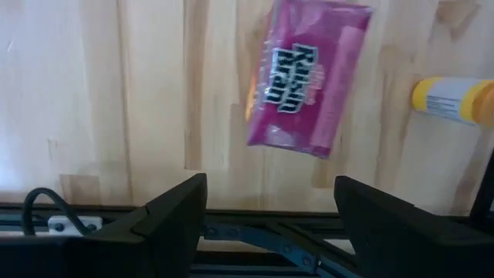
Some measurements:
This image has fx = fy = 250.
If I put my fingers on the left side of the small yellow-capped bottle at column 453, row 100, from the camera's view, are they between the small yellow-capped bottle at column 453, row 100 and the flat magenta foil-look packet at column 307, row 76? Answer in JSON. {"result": "yes"}
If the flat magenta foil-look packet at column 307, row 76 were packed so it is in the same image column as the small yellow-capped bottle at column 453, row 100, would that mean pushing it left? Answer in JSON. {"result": "no"}
